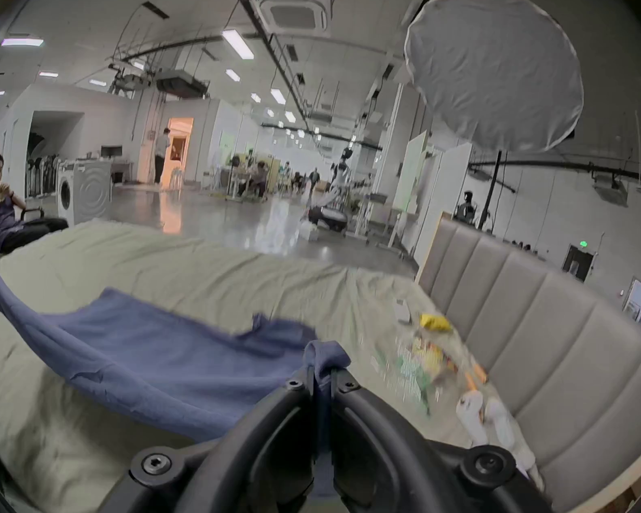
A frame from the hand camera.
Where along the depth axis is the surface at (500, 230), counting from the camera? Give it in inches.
Around 254.7 inches.

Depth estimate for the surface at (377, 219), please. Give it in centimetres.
Close to 544.5 centimetres.

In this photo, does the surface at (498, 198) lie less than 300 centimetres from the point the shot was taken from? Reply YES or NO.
NO.

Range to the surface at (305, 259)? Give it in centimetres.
103.9 centimetres.

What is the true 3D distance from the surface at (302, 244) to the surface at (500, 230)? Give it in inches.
About 294.3 inches.

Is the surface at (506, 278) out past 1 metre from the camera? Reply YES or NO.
NO.

